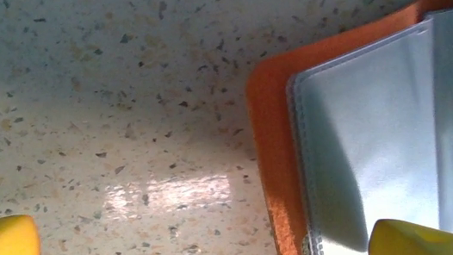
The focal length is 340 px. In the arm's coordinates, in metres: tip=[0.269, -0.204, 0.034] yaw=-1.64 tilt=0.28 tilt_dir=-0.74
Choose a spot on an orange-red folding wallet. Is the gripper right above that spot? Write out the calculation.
Orange-red folding wallet: pixel (272, 165)
Going straight down, the gripper lands at: (190, 195)
Offset right in the picture ≈ 0.018 m
Offset up in the picture ≈ 0.021 m
Picture right, in the arm's axes = (cos(yaw), sin(yaw)) = (cos(-1.64), sin(-1.64)) = (-0.069, -0.998)
Picture up, in the arm's axes = (-sin(yaw), cos(yaw)) = (0.998, -0.069)
Move = offset right × picture right + offset up × picture up = 0.018 × (-0.069, -0.998) + 0.021 × (0.998, -0.069) = (0.020, -0.019) m
Goal = tip + move = (0.269, -0.204) + (0.020, -0.019) = (0.289, -0.223) m
Length of the move = √(0.020² + (-0.019)²) = 0.028 m
Lined up (within 0.02 m)? 0.028 ≥ 0.02, so no
